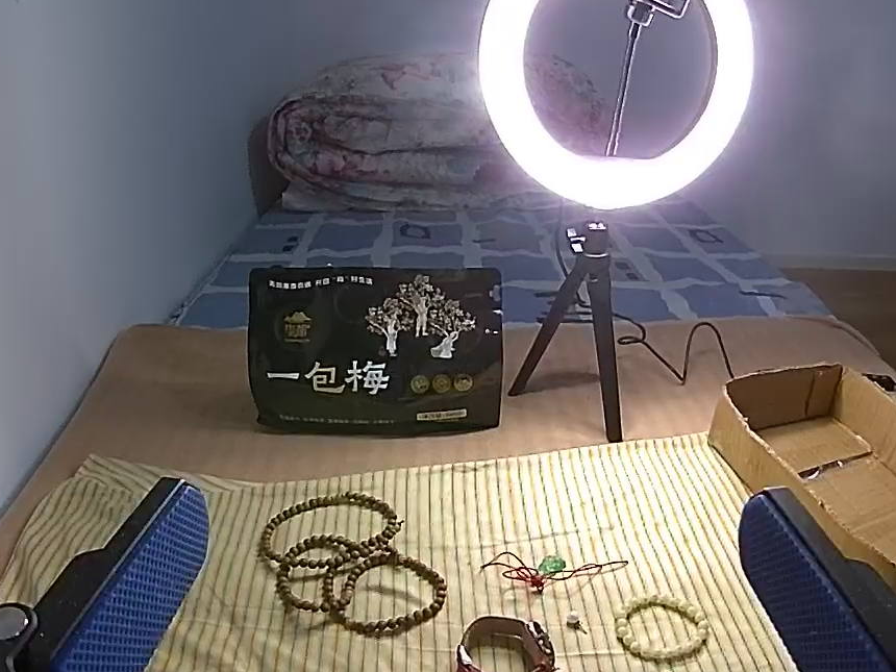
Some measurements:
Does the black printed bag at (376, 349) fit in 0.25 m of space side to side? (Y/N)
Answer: Y
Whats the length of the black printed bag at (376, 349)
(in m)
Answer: 0.239 m
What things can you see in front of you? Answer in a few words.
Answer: Ring light, dark bag, bead bracelets, watch, cardboard box
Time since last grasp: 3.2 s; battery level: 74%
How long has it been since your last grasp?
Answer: It has been 3.2 s since my last grasp.
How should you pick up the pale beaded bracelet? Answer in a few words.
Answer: Gently, without pulling the beads
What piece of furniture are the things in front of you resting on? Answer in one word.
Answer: Bed
